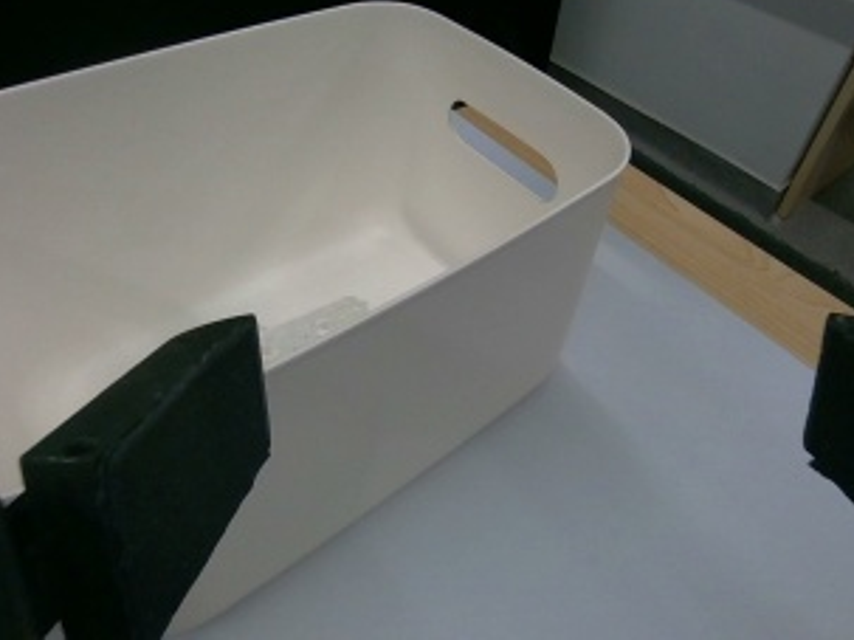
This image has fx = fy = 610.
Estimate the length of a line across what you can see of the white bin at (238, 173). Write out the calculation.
True size ~ 22.3 cm
Edge pixels: (189, 46), (313, 544)
Size in pixels = sqrt((313 - 189)**2 + (544 - 46)**2) = 513 px
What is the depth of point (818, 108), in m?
1.279
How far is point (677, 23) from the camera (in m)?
1.386
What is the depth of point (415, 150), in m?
0.371
